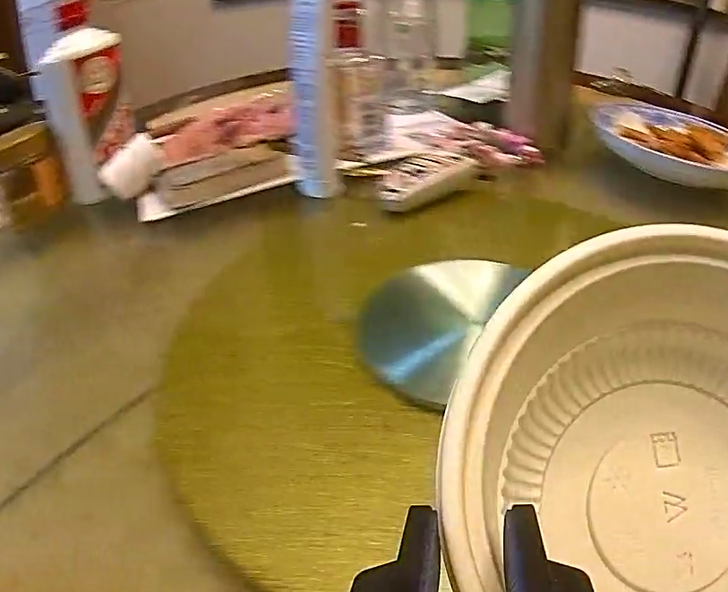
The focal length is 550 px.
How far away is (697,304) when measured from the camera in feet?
0.471

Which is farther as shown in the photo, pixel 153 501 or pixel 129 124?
pixel 129 124

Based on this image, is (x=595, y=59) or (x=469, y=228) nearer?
(x=469, y=228)

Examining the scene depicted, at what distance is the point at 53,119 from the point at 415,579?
484mm

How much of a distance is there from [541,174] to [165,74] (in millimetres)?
1536

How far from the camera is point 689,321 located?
0.479 ft

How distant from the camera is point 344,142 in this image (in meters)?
0.464

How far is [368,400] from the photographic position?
252mm

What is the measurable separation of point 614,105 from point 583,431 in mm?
487

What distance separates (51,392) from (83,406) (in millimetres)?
34

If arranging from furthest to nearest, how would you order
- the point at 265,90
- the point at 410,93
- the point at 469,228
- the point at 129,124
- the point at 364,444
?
the point at 265,90
the point at 410,93
the point at 129,124
the point at 469,228
the point at 364,444

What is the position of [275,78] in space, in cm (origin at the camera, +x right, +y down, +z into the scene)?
(-15.7, -36.2, 86.7)

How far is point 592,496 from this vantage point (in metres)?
0.140

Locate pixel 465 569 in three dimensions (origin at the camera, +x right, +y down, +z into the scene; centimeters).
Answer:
(2.0, 5.7, 10.4)

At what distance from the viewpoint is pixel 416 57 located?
547 millimetres

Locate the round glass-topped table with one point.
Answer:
[49, 401]

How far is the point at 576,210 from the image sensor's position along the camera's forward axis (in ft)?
1.289

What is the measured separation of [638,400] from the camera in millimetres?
149
